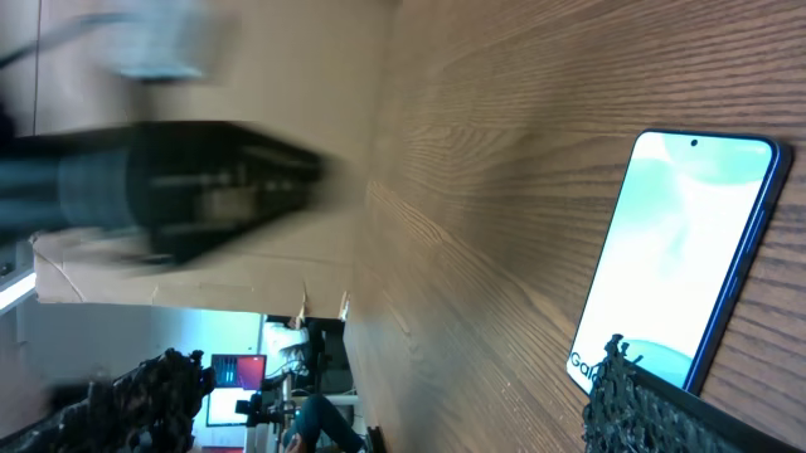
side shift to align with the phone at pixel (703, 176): right by 0.140 metres
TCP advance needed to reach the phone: 0.109 metres
